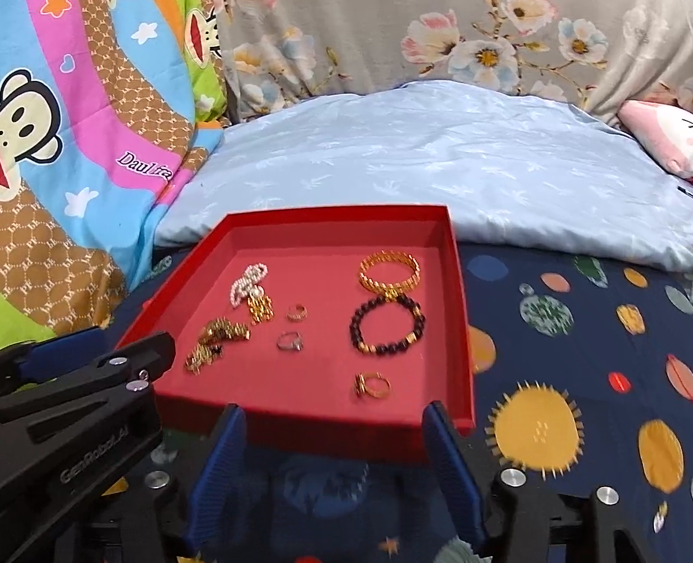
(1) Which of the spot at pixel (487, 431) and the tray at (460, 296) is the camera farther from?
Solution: The tray at (460, 296), by depth.
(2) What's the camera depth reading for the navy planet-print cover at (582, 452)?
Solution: The navy planet-print cover at (582, 452) sits about 159 millimetres away.
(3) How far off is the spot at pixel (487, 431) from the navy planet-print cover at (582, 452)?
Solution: Approximately 68 millimetres.
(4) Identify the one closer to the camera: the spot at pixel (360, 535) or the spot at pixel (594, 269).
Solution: Should be the spot at pixel (360, 535).
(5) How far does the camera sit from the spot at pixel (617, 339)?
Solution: Depth: 227 millimetres.
